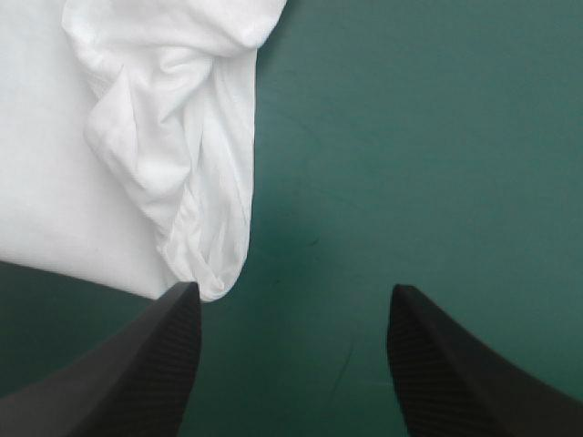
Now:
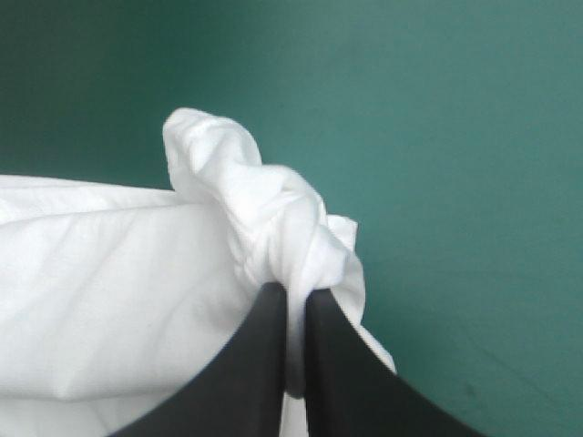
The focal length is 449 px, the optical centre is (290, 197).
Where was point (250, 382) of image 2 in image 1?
on the gripper
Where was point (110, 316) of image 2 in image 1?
out of view
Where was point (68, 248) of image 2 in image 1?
out of view
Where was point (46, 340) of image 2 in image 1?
out of view
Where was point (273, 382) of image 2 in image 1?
on the gripper
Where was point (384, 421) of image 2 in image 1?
on the gripper
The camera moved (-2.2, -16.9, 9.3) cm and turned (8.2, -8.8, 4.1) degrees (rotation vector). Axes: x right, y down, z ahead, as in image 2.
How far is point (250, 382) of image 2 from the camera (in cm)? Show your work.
Same point in image 1: it moves with the camera, so can't triangulate
Depth by eye ~ 7.4 cm
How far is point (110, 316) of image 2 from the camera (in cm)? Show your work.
Same point in image 1: out of view, so can't triangulate
Depth by eye ~ 17.8 cm
